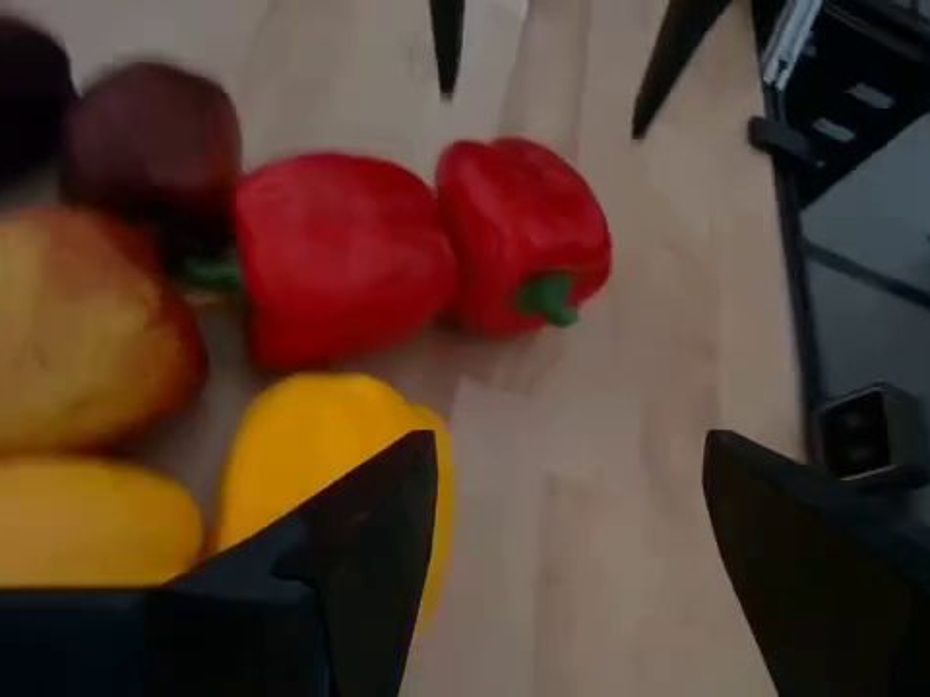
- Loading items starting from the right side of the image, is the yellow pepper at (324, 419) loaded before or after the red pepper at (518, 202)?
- After
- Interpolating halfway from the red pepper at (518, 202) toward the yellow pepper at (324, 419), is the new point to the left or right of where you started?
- Left
